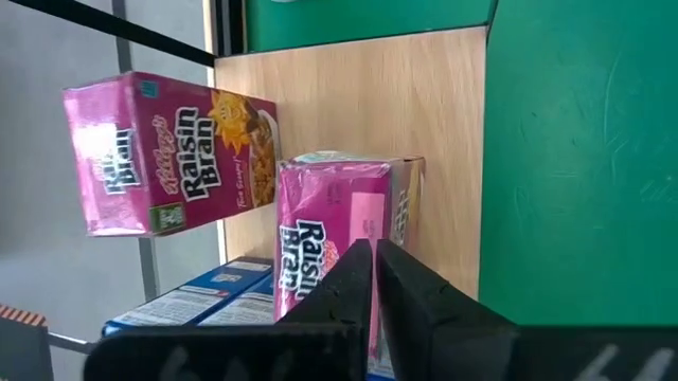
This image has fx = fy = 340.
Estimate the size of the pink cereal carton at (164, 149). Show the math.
Actual size ~ 12.1 cm
Opposite edges: (76, 165), (276, 130)
Apparent size = sqrt((276 - 76)**2 + (165 - 130)**2) = 203 px
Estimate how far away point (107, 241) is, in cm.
157.3
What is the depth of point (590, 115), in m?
0.23
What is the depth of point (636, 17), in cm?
21.2
